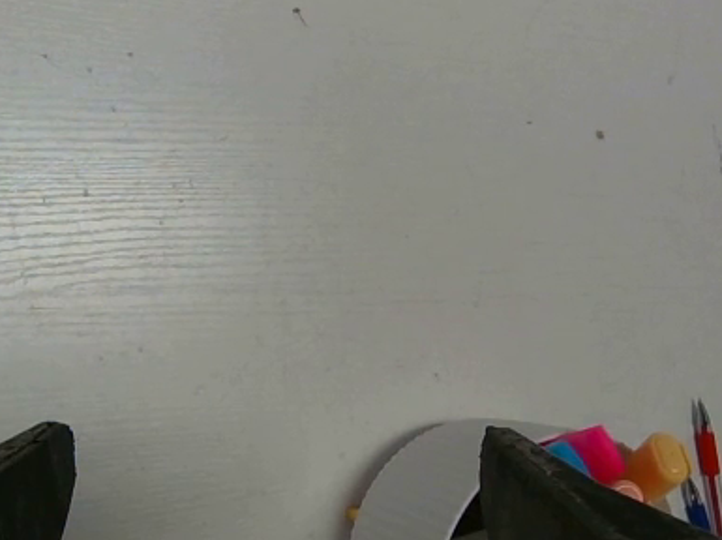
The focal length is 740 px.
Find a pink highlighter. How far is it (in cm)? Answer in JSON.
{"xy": [595, 445], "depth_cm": 30.4}
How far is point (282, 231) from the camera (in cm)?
36.5
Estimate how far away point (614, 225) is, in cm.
45.7
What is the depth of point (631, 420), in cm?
46.9
